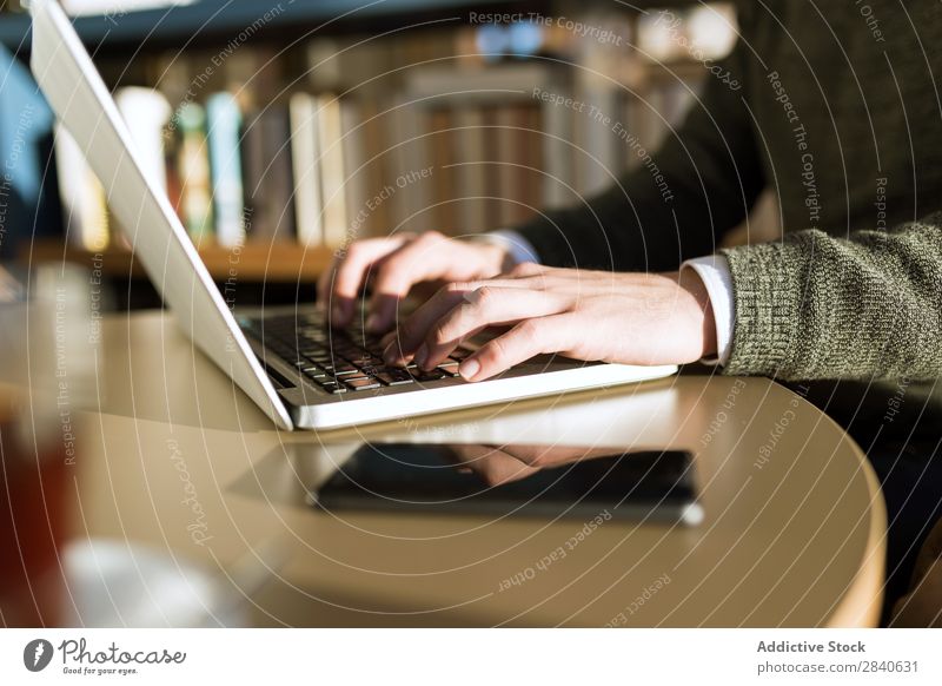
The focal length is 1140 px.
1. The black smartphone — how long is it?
154 millimetres
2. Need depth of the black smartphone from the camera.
462 millimetres
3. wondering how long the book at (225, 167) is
176 millimetres
